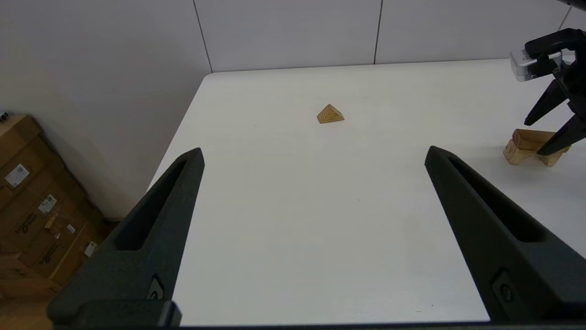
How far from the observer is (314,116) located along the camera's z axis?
56.8 cm

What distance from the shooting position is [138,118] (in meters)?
0.84

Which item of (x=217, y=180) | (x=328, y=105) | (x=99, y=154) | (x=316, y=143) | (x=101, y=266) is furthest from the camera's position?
(x=99, y=154)

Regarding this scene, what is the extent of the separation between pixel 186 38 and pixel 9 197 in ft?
2.29

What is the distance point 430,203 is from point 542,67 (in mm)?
207

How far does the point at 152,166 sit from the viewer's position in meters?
0.97

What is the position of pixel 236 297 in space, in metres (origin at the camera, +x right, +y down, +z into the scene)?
(-0.067, 0.140, 0.320)

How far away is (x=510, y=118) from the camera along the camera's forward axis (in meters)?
0.53

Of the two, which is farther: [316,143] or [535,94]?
[535,94]

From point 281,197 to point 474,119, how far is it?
38.4cm

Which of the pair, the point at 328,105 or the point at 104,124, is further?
the point at 104,124

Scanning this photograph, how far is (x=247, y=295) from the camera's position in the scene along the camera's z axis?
0.32 m

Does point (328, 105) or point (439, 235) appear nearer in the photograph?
point (439, 235)

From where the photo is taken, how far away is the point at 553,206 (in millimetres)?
386

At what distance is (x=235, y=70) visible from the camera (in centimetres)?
73.4

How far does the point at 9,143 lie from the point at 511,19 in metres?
1.33

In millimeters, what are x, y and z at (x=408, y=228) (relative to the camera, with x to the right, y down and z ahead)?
(140, 76, 372)

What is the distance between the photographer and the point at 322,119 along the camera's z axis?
54.9cm

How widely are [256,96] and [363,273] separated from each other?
43.7cm

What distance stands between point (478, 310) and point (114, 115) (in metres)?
0.93

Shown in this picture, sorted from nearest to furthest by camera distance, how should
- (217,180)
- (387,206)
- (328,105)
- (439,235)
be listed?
1. (439,235)
2. (387,206)
3. (217,180)
4. (328,105)

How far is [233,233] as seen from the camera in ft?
1.25

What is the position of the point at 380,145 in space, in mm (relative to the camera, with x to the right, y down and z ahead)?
(139, -39, 493)
